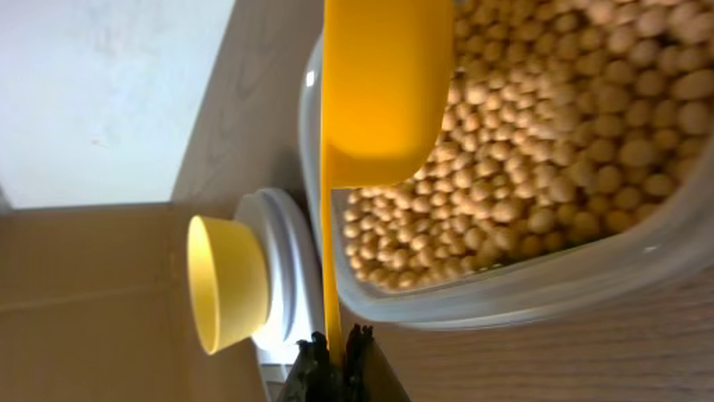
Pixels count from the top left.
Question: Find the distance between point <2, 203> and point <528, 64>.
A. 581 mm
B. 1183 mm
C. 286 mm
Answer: B. 1183 mm

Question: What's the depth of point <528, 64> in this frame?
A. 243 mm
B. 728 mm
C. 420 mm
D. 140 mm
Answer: D. 140 mm

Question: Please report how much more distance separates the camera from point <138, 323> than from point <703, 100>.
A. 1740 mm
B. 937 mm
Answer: B. 937 mm

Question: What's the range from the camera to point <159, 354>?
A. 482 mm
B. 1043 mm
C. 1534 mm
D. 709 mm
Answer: B. 1043 mm

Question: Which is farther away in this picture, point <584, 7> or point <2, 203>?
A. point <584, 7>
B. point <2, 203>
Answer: B. point <2, 203>

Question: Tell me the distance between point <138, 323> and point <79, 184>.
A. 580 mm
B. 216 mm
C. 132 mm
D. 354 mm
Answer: D. 354 mm

